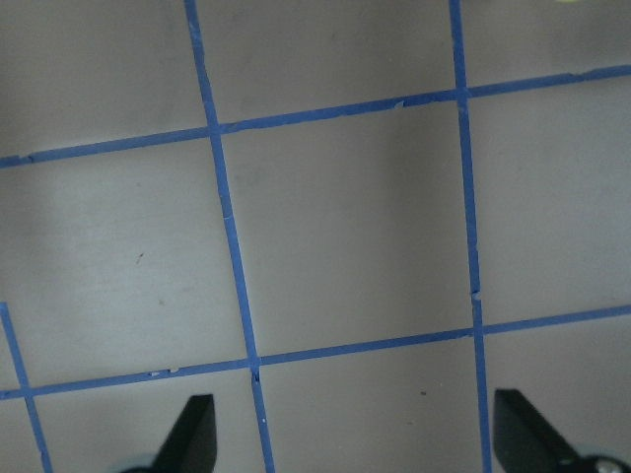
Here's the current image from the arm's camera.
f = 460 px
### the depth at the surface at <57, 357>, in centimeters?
Roughly 48.3 centimeters.

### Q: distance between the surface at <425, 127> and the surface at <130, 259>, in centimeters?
Around 32.0 centimeters, point to point.

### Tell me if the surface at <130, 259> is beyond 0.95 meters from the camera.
nope

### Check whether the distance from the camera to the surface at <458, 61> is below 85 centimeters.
yep

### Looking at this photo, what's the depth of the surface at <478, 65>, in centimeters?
That's 42.9 centimeters.

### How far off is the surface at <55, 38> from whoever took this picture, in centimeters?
It's 42.1 centimeters away.

